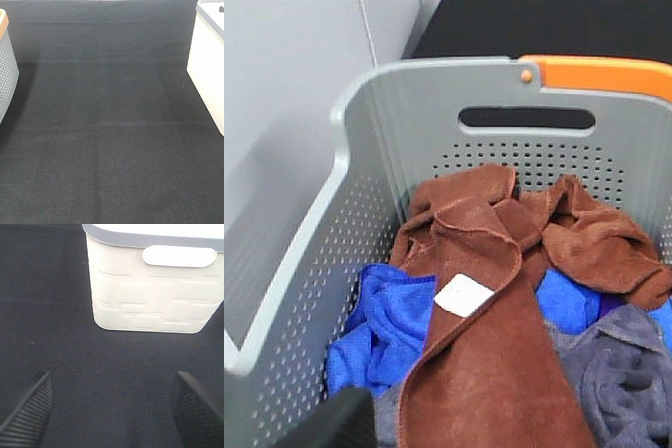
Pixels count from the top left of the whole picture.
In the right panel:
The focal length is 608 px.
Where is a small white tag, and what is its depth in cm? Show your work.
Position in the image: (463, 296)
Endpoints: (448, 312), (476, 283)
Size in the image = sqrt((476 - 448)^2 + (312 - 283)^2) = 40 px
Physical size ≈ 2.8 cm
Distance from the camera = focal length * physical size / size in the image = 608 * 2.8 / 40 = 42.6 cm
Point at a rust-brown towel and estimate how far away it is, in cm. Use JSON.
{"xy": [498, 369], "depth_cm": 37.2}
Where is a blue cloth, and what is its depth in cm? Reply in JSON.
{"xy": [387, 327], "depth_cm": 43.3}
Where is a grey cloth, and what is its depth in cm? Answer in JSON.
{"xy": [635, 396], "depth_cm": 39.2}
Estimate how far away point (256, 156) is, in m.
0.55
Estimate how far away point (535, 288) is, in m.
0.47
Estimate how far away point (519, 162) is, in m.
0.53
